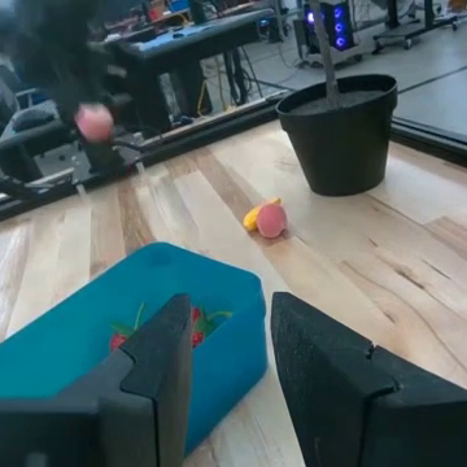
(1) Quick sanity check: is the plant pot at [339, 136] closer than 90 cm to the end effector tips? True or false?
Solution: true
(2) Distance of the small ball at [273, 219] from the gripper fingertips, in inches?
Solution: 12.5 in.
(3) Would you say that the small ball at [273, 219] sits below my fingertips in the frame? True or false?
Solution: False.
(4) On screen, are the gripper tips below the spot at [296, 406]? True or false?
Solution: False.
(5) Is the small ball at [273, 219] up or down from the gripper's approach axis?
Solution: Down.
